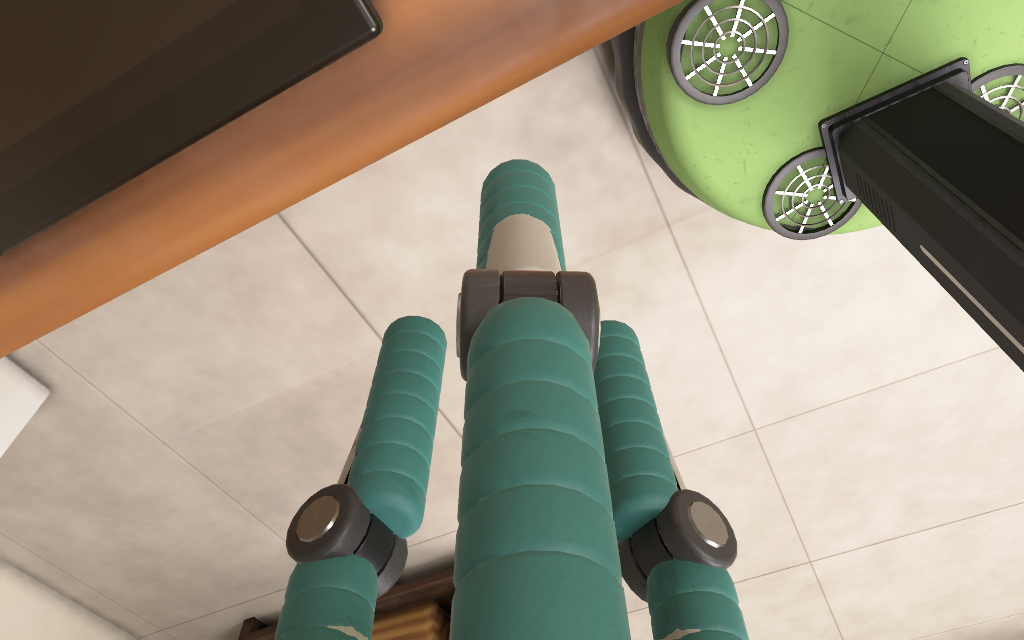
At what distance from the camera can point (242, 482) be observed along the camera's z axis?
1.59m

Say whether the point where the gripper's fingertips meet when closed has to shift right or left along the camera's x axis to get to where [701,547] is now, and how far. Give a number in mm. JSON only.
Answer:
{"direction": "right", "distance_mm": 29}

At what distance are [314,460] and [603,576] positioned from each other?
159.9 cm

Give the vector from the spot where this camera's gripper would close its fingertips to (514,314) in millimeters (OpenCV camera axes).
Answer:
(0, -3, -60)

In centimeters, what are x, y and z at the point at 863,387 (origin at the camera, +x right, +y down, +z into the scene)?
(76.4, 14.7, 144.5)

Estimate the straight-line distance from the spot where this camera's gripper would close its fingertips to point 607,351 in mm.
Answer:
20

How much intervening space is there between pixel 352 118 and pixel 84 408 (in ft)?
4.85

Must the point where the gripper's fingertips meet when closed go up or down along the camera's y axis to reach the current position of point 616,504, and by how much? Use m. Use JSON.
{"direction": "down", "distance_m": 0.028}

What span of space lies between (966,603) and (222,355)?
2.20 m

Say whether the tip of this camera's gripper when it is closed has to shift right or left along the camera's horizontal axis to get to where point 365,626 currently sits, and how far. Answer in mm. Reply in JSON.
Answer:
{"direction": "left", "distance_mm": 22}

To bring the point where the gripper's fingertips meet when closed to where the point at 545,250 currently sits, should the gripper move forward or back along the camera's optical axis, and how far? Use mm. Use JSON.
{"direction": "back", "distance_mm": 39}

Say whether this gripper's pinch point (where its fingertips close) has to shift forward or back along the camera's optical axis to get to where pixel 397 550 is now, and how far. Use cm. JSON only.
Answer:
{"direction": "back", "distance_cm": 2.0}

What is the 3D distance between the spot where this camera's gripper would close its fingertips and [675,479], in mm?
41

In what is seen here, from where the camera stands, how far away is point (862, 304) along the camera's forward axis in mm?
1308

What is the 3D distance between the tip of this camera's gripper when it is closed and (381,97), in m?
0.16

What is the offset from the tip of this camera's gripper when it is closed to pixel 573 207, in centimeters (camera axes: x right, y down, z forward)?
(10.7, -20.0, 103.5)

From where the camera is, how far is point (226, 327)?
4.294 ft

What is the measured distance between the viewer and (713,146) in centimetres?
85.3

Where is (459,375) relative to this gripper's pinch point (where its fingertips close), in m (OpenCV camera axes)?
(-0.111, 0.115, 1.267)

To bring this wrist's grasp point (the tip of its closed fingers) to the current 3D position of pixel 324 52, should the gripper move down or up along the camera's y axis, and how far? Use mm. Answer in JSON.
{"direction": "up", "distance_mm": 97}
